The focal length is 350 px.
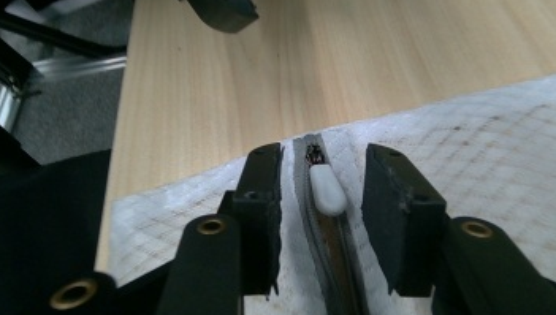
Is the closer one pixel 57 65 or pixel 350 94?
pixel 350 94

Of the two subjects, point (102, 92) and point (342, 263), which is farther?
point (102, 92)

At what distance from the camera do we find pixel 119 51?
1116mm

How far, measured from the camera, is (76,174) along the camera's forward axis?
0.710 ft

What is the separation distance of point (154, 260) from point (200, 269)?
82 mm

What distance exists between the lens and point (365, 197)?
95 mm

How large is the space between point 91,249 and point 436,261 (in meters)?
0.176

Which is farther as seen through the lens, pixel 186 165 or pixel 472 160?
pixel 186 165

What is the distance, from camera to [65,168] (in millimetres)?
221

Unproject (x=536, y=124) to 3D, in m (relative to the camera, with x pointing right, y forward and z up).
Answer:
(0.099, 0.127, 0.013)

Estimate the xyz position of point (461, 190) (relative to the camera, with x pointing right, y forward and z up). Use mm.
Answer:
(66, 121, -12)

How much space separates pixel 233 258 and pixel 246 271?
0.055ft

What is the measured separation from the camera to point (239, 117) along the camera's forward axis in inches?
6.18

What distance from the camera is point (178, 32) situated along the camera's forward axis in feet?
0.624

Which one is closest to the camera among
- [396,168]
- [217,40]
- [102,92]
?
[396,168]

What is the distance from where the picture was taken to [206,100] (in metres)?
0.165

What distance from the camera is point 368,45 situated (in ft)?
0.533

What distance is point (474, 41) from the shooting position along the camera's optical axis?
152mm

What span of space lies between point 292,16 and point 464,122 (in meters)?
0.102

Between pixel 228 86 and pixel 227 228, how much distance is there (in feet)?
0.359

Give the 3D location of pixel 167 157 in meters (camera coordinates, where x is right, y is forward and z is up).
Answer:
(-0.049, 0.154, 0.000)

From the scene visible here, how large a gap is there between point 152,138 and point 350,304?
4.34 inches

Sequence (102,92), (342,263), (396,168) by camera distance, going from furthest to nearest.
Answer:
1. (102,92)
2. (342,263)
3. (396,168)
